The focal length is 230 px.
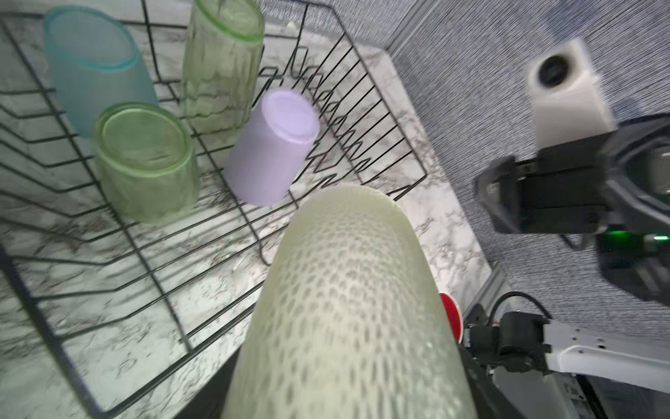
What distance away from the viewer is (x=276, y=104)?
222mm

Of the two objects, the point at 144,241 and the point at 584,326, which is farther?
the point at 584,326

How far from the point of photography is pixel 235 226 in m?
0.318

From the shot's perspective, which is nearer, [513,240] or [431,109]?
[513,240]

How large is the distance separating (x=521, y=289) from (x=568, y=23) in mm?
628

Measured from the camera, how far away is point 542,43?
1.754 ft

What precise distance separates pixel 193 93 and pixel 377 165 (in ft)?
1.190

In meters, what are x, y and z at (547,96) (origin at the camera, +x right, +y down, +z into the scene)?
(0.168, -0.093, 0.194)

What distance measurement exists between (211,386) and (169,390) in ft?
0.824

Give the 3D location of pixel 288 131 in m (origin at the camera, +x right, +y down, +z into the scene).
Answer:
(-0.054, -0.074, 0.222)

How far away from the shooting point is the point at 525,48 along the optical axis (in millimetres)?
555

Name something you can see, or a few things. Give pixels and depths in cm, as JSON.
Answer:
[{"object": "short green cup", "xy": [145, 163], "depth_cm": 18.7}]

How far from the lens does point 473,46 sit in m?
0.629

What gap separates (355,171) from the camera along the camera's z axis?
479 millimetres

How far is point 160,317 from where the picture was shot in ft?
0.812

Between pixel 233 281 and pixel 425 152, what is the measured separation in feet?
1.912

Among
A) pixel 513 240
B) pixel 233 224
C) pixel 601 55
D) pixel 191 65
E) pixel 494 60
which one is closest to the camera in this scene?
pixel 191 65

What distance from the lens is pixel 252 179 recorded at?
27.1cm
